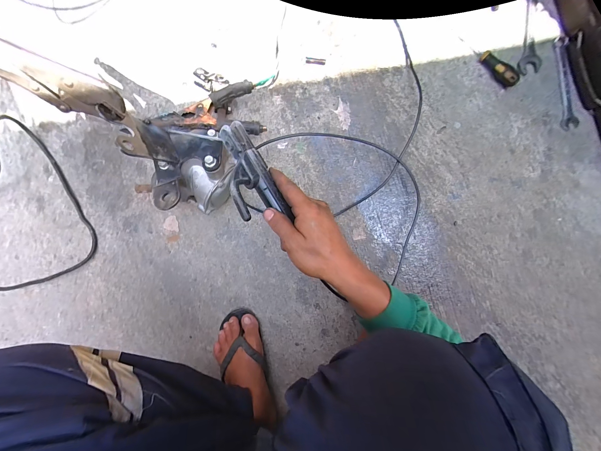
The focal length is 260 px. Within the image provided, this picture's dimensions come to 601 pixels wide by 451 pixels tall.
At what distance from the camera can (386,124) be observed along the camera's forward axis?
19.98 inches

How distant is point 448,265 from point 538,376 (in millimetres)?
272

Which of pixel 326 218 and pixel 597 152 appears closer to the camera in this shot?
pixel 326 218

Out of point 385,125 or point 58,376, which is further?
point 385,125

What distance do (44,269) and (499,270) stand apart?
3.260ft

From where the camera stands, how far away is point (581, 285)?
19.84 inches

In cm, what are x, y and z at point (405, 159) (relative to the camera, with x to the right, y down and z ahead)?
(20.5, -12.9, 50.5)

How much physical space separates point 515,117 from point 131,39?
809 millimetres

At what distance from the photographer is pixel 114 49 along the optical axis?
56.9 cm

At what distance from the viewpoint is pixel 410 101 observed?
0.502 m

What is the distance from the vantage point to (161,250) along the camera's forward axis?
0.565 m

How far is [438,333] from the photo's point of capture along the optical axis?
11.79 inches

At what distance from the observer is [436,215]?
500 millimetres

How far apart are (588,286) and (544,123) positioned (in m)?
0.328

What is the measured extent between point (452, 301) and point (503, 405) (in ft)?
1.336

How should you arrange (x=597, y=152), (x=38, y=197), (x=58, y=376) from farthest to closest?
(x=38, y=197)
(x=597, y=152)
(x=58, y=376)

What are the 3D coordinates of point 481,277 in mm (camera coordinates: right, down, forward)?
(348, 100, 497)

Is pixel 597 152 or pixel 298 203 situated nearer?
pixel 298 203

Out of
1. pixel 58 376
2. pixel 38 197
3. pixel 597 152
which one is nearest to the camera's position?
pixel 58 376

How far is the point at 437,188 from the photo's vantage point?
501mm

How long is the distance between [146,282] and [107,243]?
0.127 metres

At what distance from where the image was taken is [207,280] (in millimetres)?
554

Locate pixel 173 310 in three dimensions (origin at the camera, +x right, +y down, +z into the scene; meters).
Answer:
(-0.280, 0.188, 0.568)
